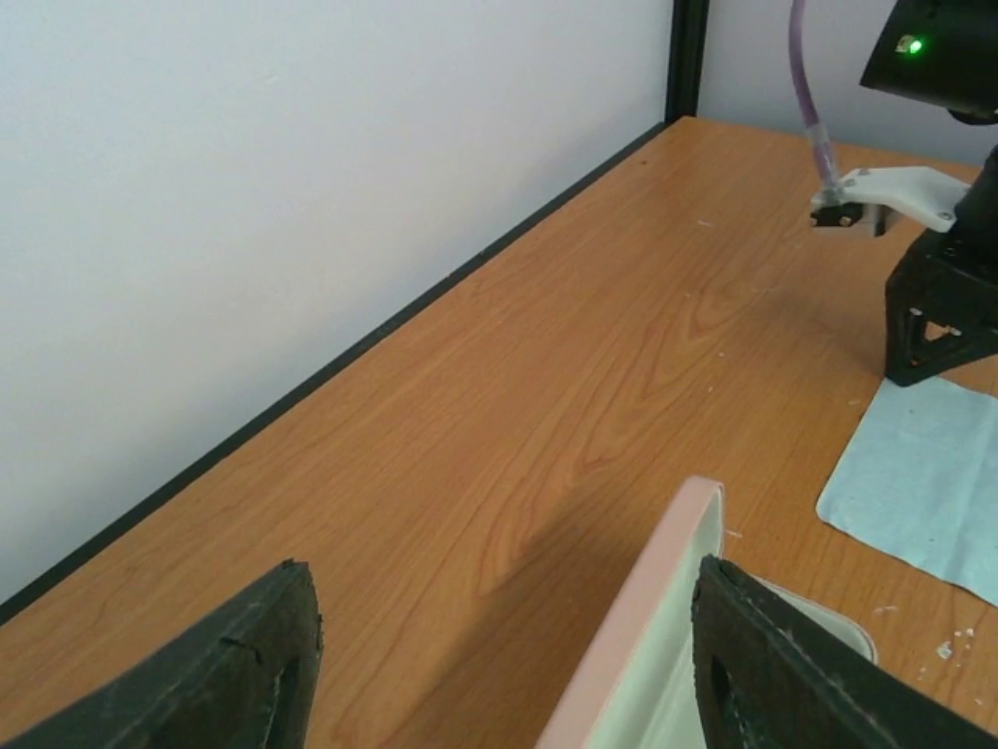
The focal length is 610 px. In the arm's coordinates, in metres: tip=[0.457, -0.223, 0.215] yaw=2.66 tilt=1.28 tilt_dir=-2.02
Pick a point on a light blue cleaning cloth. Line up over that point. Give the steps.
Light blue cleaning cloth: pixel (913, 484)
Spot straight below the gripper: below the image
Gap right in the image ≈ 0.205 m
Gap up in the image ≈ 0.161 m
Image right, in the arm's axes = (cos(yaw), sin(yaw)) = (cos(2.66), sin(2.66)) = (-0.886, 0.463)
Image up, in the arm's axes = (-sin(yaw), cos(yaw)) = (-0.463, -0.886)
Move = gap right × image right + gap up × image up = 0.205 × (-0.886, 0.463) + 0.161 × (-0.463, -0.886) = (-0.256, -0.048) m
Goal = tip + move = (0.457, -0.223) + (-0.256, -0.048) = (0.201, -0.271) m
Length of the move = √((-0.256)² + (-0.048)²) = 0.260 m
Lined up already (within 0.02 m)? 0.260 ≥ 0.02, so no
